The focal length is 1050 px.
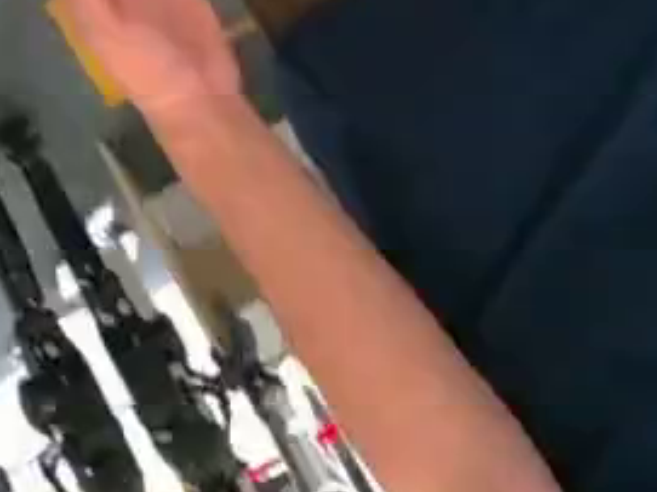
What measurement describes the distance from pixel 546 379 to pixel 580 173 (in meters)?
0.110

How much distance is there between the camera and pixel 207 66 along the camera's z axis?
555 mm

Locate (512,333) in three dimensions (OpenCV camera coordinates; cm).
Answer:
(9.6, 4.8, 59.6)

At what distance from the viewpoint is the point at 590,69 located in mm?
590

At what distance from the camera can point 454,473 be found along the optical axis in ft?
1.704

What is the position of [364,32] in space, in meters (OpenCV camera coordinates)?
(0.017, -0.121, 0.628)

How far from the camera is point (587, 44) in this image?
590 millimetres

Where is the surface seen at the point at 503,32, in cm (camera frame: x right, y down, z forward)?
(8.9, -11.3, 60.0)

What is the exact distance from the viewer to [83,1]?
0.545 m

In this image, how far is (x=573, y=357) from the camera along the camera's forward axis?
1.886ft

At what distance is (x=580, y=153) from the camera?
1.943 ft

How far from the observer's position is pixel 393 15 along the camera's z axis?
620mm

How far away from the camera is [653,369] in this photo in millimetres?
559

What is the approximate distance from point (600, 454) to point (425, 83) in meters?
0.221
